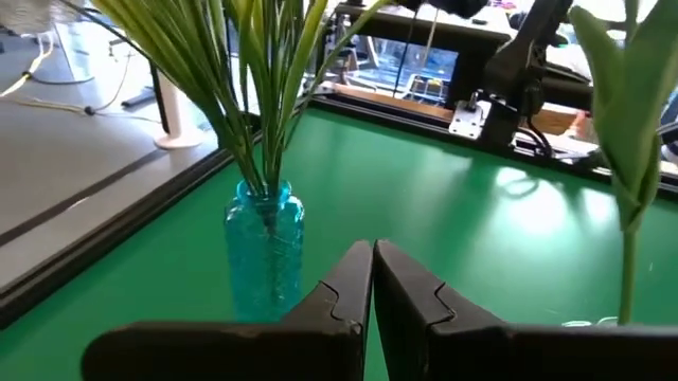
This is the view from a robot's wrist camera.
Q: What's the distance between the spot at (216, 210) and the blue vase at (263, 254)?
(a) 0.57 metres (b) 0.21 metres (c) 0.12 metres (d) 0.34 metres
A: b
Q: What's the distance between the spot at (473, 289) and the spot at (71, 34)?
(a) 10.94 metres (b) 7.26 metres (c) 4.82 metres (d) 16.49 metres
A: c
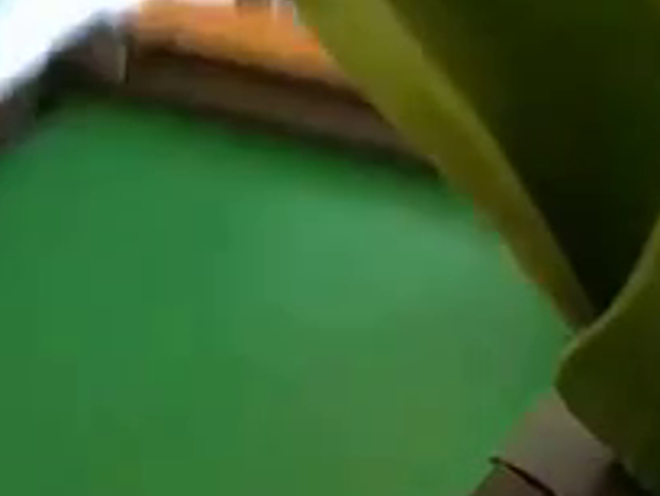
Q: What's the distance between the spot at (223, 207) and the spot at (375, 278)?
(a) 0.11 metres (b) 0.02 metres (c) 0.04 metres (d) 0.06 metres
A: a
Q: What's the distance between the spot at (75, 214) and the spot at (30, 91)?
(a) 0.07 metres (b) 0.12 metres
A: b
